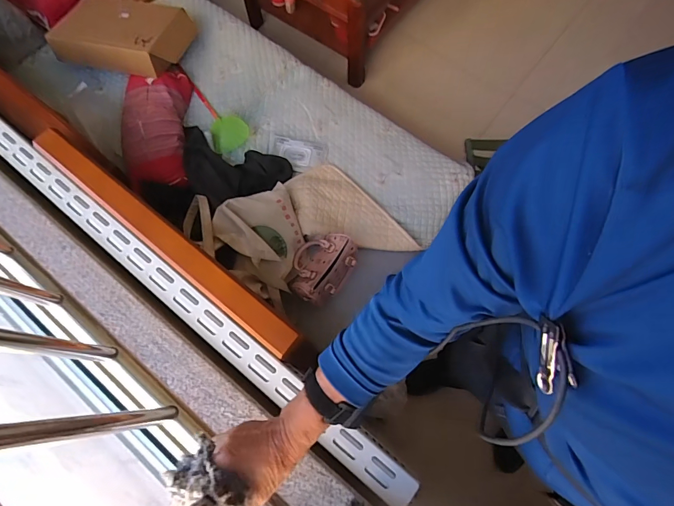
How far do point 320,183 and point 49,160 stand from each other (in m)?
0.67

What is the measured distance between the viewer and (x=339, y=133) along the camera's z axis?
1277 mm

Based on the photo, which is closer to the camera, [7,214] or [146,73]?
[7,214]

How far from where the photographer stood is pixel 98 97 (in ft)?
4.34

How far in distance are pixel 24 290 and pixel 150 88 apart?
3.069ft

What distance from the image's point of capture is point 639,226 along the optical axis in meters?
0.19

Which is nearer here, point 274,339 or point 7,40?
point 274,339

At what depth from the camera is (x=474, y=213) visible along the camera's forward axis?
28.6 centimetres

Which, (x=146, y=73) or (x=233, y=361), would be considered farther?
(x=146, y=73)

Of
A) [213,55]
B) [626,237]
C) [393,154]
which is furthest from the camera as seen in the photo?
[213,55]

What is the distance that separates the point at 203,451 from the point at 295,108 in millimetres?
1126

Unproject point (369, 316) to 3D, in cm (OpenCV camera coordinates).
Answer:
(3.6, 7.0, 42.9)

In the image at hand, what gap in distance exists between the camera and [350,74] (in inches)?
69.91

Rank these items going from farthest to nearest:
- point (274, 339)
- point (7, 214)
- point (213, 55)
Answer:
point (213, 55) > point (7, 214) > point (274, 339)

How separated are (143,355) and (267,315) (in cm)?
24.2

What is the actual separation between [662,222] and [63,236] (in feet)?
3.09

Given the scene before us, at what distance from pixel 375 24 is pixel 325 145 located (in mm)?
732

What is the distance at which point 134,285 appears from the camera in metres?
0.76

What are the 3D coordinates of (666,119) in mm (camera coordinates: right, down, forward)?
(149, -60, 175)

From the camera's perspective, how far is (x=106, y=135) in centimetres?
127.2

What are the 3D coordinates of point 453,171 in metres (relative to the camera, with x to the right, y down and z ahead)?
(0.375, -0.262, 1.252)

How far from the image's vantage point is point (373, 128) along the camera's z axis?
129.9 centimetres

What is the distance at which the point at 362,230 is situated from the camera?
113.4cm
